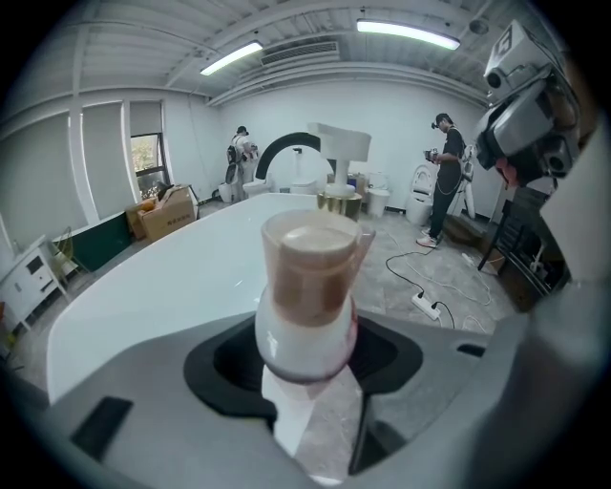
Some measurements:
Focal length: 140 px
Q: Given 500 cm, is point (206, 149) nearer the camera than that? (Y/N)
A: Y
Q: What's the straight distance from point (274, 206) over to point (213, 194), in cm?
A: approx. 328 cm
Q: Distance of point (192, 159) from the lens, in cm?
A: approx. 258 cm
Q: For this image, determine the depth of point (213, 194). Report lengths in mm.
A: approx. 3376 mm
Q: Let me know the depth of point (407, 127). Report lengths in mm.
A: approx. 1900 mm
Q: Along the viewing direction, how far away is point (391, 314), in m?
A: approx. 0.80 m
